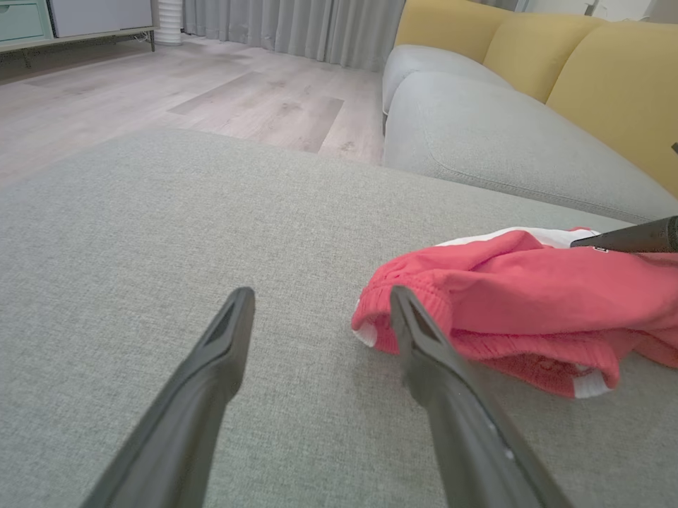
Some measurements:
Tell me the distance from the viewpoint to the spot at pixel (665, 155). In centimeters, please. 82.2 cm
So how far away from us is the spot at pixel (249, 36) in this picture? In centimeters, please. 339.3 cm
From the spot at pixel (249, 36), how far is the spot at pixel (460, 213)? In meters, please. 3.823 m
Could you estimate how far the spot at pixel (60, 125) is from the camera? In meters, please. 1.243 m
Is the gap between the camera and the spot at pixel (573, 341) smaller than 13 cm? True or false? False
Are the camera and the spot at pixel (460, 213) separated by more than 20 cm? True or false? True
